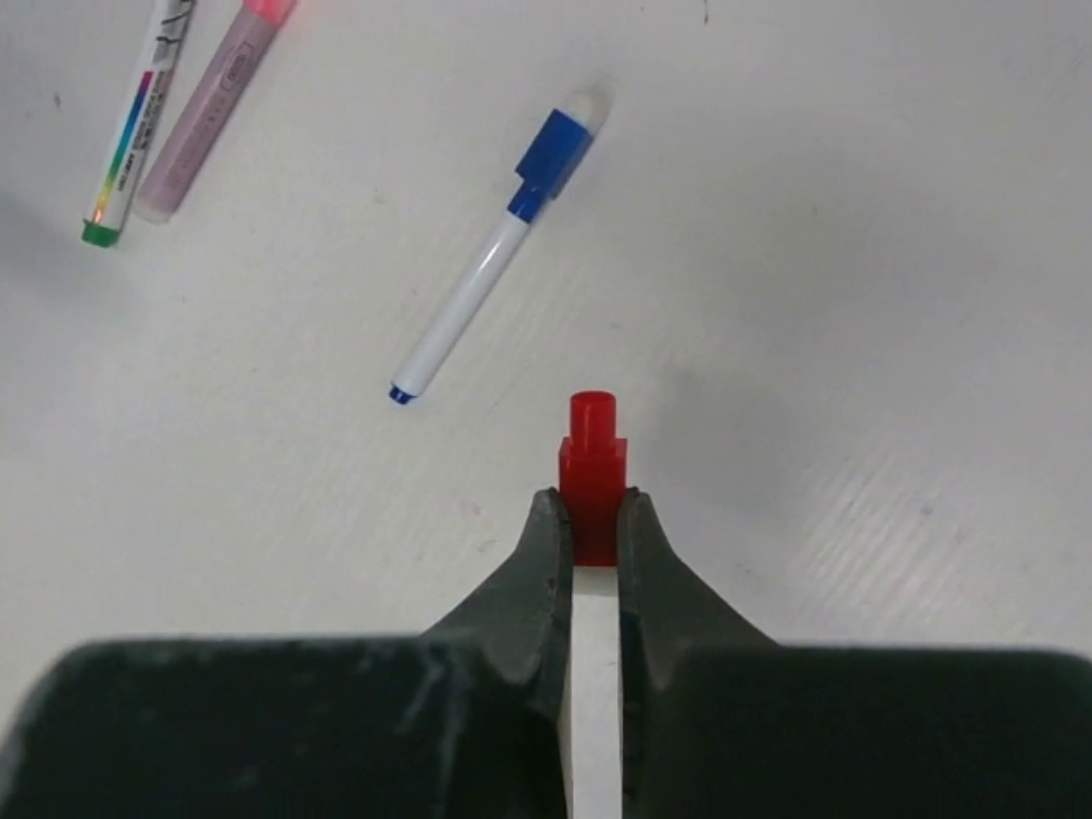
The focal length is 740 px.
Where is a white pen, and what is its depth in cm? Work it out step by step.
Location: (572, 123)
Endpoints: (396, 402), (594, 91)
Apparent size = √((594 − 396)² + (402 − 91)²) = 369 px
True size ≈ 11.7 cm
Depth = focal length × true size / apparent size = 740 × 11.7 / 369 = 23.5 cm
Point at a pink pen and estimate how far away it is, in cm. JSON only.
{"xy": [205, 111], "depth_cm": 24.6}
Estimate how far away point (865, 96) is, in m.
0.213
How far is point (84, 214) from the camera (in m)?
0.267
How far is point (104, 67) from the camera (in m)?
0.262
